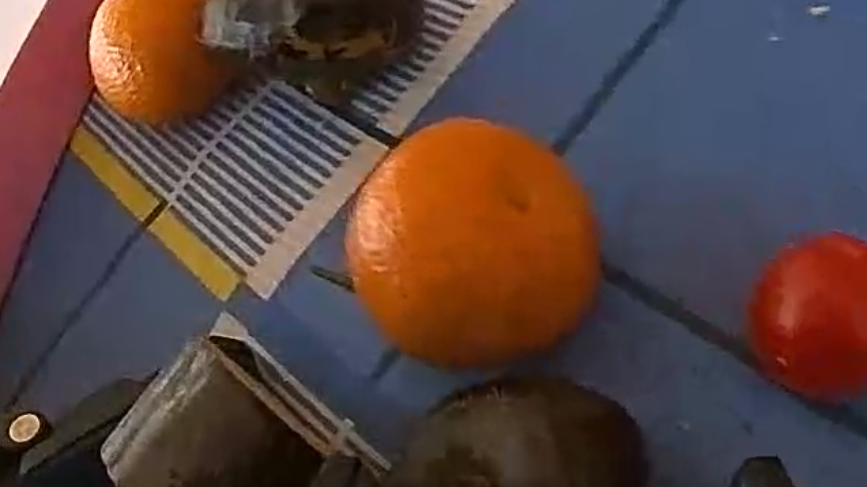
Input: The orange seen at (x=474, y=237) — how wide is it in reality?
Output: 40 millimeters
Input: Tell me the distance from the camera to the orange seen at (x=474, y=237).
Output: 125 millimeters
